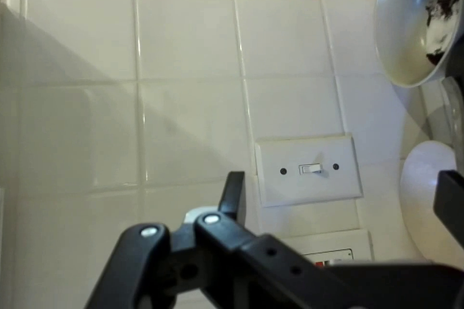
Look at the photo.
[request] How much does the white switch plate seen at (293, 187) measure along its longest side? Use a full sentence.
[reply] The actual length of the white switch plate seen at (293, 187) is close to 11.4 cm.
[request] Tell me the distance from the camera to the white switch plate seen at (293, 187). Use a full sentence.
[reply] The range from the camera to the white switch plate seen at (293, 187) is 37.6 cm.
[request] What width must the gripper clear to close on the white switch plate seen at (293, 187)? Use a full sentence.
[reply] The real-world width of the white switch plate seen at (293, 187) is close to 6.9 cm.
